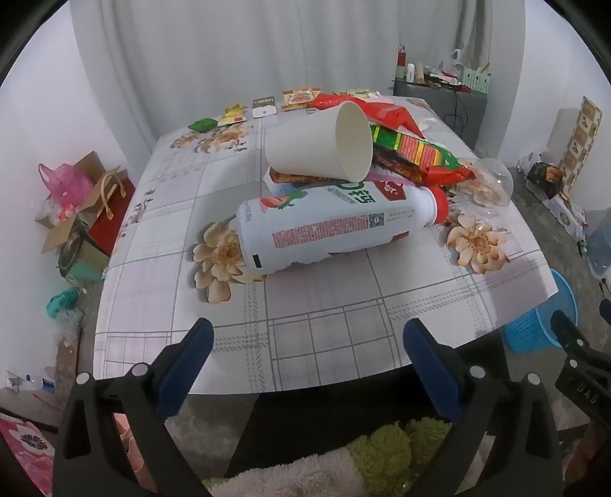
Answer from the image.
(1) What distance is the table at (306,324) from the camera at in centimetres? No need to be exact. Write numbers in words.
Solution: Eighteen centimetres
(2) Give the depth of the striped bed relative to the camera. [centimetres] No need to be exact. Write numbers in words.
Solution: Not in this picture
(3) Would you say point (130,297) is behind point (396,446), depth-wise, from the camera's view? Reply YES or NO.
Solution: YES
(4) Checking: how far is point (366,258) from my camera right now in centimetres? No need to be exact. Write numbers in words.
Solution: Twenty-one centimetres
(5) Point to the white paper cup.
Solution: (324,146)
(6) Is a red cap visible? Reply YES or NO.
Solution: YES
